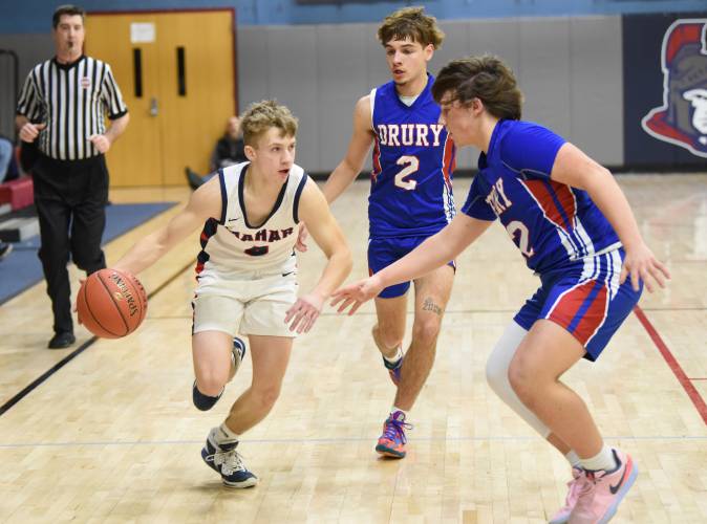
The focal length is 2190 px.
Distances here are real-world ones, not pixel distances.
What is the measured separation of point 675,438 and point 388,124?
1.76 metres

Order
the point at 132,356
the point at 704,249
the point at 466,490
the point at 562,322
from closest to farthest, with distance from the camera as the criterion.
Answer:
the point at 562,322
the point at 466,490
the point at 132,356
the point at 704,249

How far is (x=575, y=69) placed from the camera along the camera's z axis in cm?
3116

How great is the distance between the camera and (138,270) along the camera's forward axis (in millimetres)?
7751

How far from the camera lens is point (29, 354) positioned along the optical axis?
40.6ft

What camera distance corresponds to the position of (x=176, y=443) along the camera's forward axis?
9106 millimetres

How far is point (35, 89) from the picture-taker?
12.6 metres

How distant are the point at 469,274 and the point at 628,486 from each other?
1039 centimetres

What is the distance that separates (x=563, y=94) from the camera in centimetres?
3136

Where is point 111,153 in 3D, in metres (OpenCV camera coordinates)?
(-3.56, -1.60, 32.30)

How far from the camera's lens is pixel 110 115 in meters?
12.9

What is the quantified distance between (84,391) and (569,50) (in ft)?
69.0

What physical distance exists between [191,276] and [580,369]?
6.77 metres

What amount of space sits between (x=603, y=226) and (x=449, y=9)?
2504 centimetres

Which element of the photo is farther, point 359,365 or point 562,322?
point 359,365

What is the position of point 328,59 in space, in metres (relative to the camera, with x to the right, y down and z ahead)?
(-0.35, -2.90, 31.33)

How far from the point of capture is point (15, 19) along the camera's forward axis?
32.2 metres

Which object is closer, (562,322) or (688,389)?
(562,322)

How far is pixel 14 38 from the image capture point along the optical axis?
3197 centimetres

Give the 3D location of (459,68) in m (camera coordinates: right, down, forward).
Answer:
(0.33, -0.59, 6.70)

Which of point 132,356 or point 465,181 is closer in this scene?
point 132,356

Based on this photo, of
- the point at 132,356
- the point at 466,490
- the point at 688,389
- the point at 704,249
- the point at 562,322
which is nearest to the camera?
the point at 562,322

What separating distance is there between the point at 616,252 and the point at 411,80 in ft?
8.90
